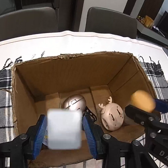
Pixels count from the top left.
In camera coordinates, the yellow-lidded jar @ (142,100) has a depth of 12.6 cm.
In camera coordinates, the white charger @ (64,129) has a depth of 10.4 cm.
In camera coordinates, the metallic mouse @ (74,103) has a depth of 24.2 cm.
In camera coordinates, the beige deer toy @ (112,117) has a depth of 23.1 cm.
